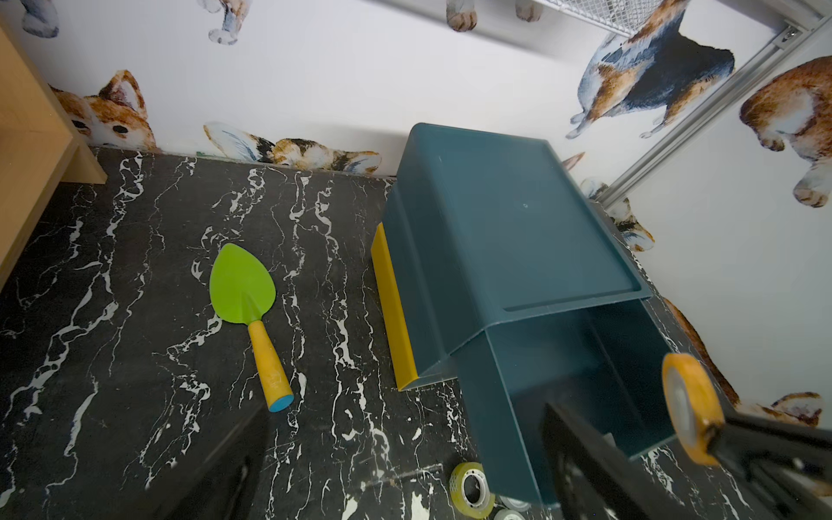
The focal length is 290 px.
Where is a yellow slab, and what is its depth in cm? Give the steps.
Location: (385, 278)
Edge pixels: (377, 227), (408, 384)
Size in the image = √((408 − 377)² + (384 − 227)²) = 160 px
Actual size ≈ 19.7 cm
Depth = focal length × actual size / size in the image = 290 × 19.7 / 160 = 35.7 cm
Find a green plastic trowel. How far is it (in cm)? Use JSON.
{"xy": [241, 286], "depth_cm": 37.2}
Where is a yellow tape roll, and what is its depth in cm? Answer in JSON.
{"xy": [469, 470], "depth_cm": 33.4}
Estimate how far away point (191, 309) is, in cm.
34.7
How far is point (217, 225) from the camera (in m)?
0.413
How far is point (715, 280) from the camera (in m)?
0.610
